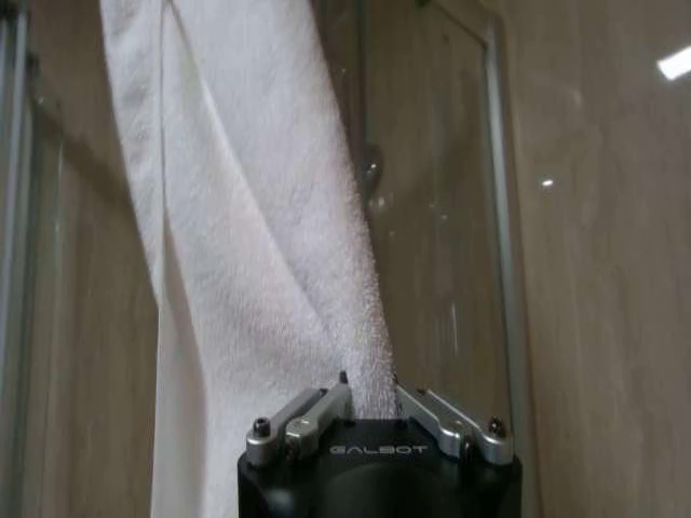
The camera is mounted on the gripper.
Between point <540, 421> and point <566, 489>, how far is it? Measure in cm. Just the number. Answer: 7.1
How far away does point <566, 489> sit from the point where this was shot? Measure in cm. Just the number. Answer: 45.8
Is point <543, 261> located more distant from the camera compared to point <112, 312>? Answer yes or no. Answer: No
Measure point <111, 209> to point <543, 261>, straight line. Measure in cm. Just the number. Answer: 88.2
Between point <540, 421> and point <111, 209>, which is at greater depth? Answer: point <111, 209>
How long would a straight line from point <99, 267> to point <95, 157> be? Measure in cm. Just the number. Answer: 19.0
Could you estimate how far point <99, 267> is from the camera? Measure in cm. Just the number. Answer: 81.8
